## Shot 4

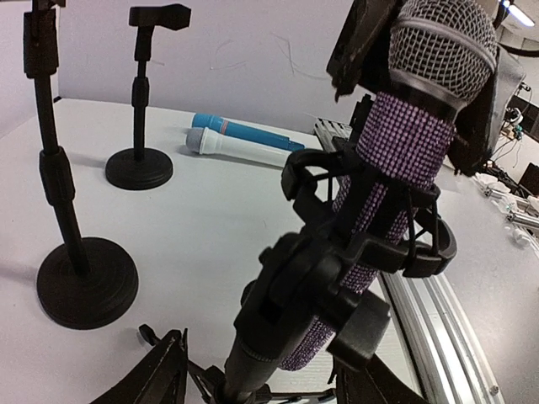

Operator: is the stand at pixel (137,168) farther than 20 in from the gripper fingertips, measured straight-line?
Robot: no
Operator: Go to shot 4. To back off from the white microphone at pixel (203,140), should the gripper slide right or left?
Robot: right
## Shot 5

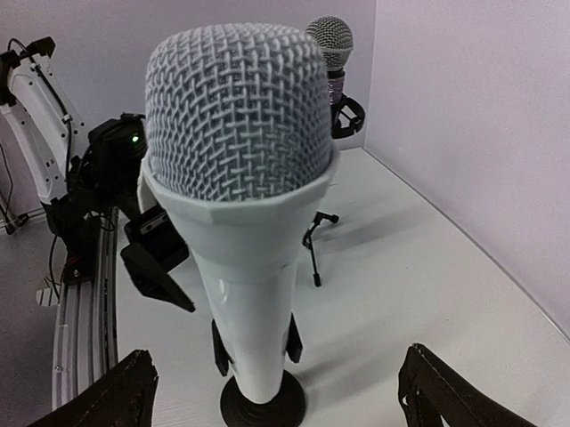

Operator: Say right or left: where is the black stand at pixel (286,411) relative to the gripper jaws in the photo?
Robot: right
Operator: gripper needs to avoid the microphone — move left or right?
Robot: left
